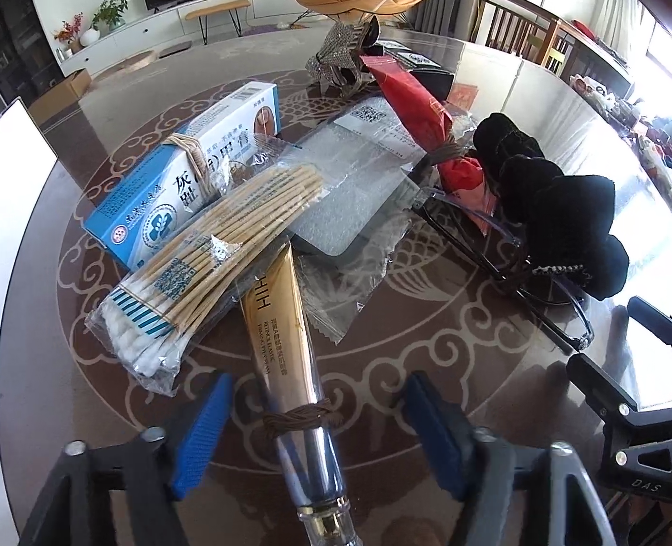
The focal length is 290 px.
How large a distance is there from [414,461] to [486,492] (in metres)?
0.071

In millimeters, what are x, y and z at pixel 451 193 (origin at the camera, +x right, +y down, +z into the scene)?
(75, -52, 176)

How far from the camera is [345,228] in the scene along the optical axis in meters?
0.153

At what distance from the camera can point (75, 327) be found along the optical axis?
0.418 feet

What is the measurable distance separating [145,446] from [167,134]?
0.260 metres

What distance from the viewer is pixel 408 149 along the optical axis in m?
0.185

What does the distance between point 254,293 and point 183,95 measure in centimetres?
27.6

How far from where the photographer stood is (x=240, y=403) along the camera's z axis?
121mm

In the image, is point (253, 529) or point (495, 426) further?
point (495, 426)

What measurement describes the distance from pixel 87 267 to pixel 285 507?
191 mm

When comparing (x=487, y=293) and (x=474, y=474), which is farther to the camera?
(x=487, y=293)

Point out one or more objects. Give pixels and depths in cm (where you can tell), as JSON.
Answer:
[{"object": "bubble-wrap packet", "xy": [351, 183], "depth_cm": 16.6}, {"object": "red packet", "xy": [419, 106]}, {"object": "gold cream tube", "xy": [285, 331]}, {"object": "blue-and-white box", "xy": [189, 169]}, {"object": "sparkly bow", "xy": [343, 59]}]

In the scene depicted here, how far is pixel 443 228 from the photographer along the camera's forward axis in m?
0.171

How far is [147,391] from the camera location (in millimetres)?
118

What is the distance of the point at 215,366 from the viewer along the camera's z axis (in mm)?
128

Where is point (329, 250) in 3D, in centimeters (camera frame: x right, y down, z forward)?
(-0.3, -1.1, 14.7)

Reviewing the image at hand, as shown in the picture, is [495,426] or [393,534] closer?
[393,534]

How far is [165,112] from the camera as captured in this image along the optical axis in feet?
0.782
